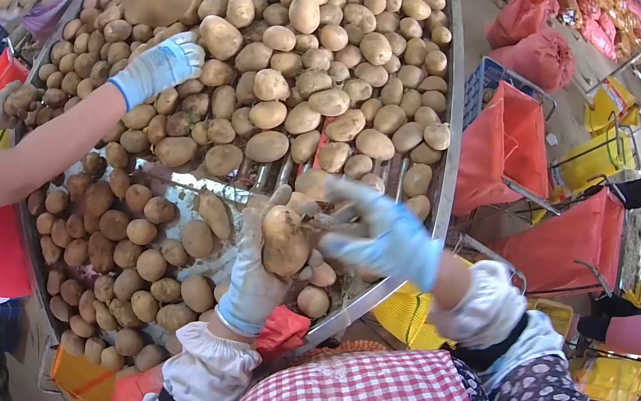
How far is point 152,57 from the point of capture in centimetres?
37.6

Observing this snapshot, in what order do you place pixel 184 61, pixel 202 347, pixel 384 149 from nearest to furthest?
1. pixel 202 347
2. pixel 184 61
3. pixel 384 149

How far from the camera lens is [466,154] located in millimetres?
792

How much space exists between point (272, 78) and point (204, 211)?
0.779 ft

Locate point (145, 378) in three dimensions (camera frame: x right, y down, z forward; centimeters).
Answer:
(-27.5, 30.9, 38.4)

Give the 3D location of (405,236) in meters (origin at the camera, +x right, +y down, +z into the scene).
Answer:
(0.087, 0.037, 0.299)

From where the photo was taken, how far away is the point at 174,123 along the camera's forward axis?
1.535 ft

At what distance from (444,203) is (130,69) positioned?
542 mm

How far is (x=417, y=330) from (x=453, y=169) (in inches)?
11.75

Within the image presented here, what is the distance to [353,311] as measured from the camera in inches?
17.29

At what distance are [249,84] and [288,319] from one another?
37.9cm

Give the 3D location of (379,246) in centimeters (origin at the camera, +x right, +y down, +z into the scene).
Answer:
(6.0, 4.6, 29.9)

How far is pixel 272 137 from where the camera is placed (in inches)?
18.87

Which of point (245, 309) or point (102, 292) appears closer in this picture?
point (245, 309)

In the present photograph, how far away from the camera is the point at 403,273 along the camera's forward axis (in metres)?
0.30

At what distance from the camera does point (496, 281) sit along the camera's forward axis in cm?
28.7

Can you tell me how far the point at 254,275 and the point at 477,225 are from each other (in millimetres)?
1336

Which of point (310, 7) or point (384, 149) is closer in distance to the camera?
point (310, 7)

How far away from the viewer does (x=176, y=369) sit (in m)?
0.28

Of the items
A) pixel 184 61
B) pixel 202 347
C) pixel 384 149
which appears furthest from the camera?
pixel 384 149

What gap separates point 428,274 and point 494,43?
1838mm

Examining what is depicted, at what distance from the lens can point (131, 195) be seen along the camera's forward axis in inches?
17.37
